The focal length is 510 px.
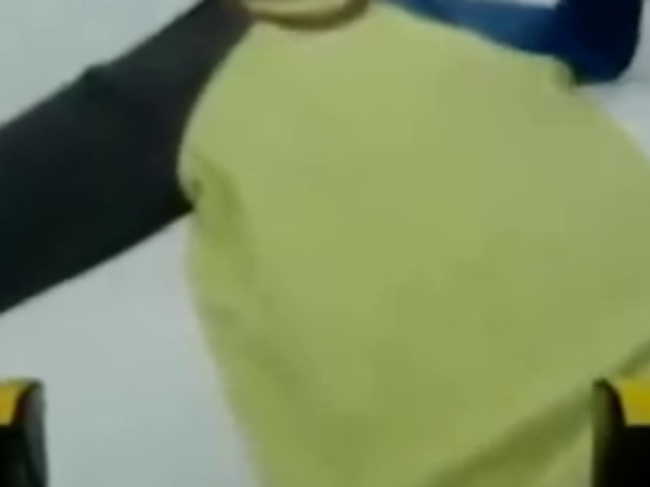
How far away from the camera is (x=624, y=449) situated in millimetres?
79

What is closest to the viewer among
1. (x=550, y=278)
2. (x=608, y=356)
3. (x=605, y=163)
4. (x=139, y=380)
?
(x=139, y=380)

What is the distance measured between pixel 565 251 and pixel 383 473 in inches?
6.80

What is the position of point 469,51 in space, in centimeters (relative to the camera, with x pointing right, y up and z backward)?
(12.2, 15.7, -38.9)

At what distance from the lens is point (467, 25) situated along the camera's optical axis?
414 mm

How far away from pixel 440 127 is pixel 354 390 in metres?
0.190

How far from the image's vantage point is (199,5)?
1.190 ft

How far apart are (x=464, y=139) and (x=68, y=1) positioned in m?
0.352

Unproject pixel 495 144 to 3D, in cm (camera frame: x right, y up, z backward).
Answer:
(11.7, 6.6, -32.9)

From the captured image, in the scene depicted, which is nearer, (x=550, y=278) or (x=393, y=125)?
(x=550, y=278)

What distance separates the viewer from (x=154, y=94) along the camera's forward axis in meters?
0.310

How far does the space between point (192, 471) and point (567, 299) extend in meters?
0.215

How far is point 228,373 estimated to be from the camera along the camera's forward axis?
0.730 feet

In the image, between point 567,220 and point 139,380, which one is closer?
point 139,380

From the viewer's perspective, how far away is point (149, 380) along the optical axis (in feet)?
0.707

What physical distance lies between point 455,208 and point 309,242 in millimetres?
91

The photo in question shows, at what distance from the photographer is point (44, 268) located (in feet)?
0.764

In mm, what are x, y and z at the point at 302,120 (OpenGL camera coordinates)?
(-14, 77, -314)

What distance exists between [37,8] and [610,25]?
521mm

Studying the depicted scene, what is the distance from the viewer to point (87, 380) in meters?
0.209

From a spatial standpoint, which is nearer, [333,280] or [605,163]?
[333,280]

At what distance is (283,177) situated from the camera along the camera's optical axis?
0.284 m

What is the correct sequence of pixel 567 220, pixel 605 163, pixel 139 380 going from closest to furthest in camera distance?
pixel 139 380
pixel 567 220
pixel 605 163
